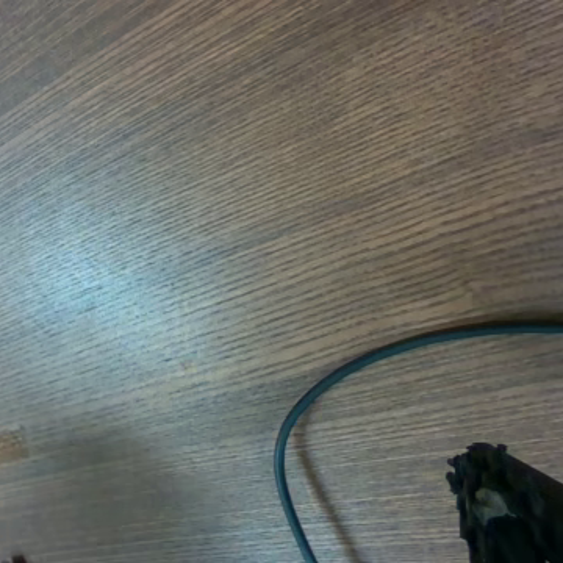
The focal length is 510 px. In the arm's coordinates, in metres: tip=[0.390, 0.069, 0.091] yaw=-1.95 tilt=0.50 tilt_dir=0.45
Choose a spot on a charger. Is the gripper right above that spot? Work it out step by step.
Charger: at (338, 371)
Spot straight below the gripper: (320, 348)
Gap right in the picture ~ 0.006 m
Gap up in the picture ~ -0.008 m
Picture right, in the arm's axes = (cos(yaw), sin(yaw)) = (cos(-1.95), sin(-1.95)) = (-0.370, -0.929)
Picture up, in the arm's axes = (-sin(yaw), cos(yaw)) = (0.929, -0.370)
Move = gap right * picture right + gap up * picture up = 0.006 * (-0.370, -0.929) + (-0.008) * (0.929, -0.370) = (-0.010, -0.003) m
Target = tip + move = (0.390, 0.069) + (-0.010, -0.003) = (0.380, 0.066) m
Distance to move = sqrt((-0.010)**2 + (-0.003)**2) = 0.010 m
Lined up (within 0.02 m)? 0.010 < 0.02, so yes
